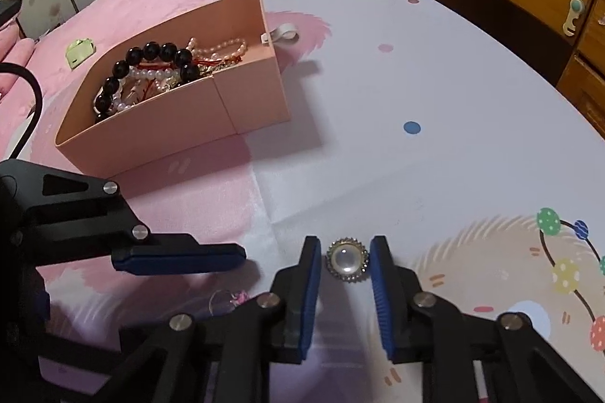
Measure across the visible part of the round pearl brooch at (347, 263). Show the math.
True size ≈ 2.0 cm
Edges: (347, 237), (347, 282)
Size in pixels = 282 − 237 = 45 px
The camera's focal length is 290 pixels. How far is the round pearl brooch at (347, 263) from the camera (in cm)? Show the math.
Distance from the camera = focal length × true size / size in pixels = 290 × 2.0 / 45 = 12.9 cm
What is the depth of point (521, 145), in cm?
16.1
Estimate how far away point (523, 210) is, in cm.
13.7
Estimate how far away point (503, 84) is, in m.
0.195
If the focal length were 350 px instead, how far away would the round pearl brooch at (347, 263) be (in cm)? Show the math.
Distance from the camera = focal length × true size / size in pixels = 350 × 2.0 / 45 = 15.6 cm
